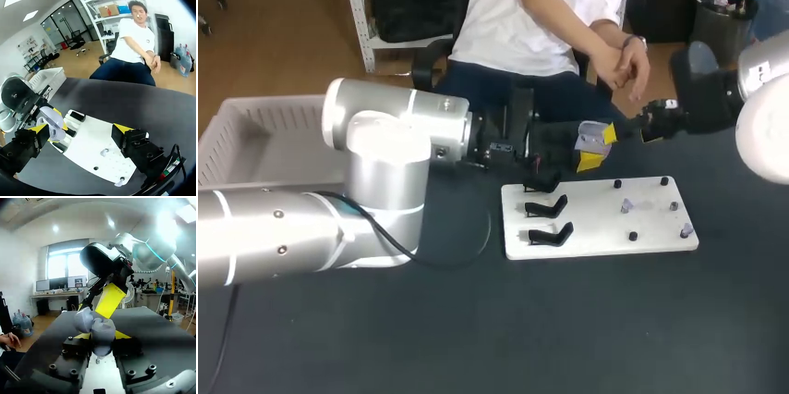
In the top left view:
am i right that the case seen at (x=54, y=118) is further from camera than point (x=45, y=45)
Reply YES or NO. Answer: NO
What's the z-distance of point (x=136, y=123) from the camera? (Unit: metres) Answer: about 0.237 metres
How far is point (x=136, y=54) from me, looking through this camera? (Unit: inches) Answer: about 29.1 inches
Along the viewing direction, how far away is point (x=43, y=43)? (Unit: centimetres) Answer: about 292.0 centimetres
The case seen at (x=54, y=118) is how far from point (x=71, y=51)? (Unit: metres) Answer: about 3.829 metres
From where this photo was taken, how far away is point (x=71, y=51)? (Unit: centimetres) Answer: about 318.2 centimetres
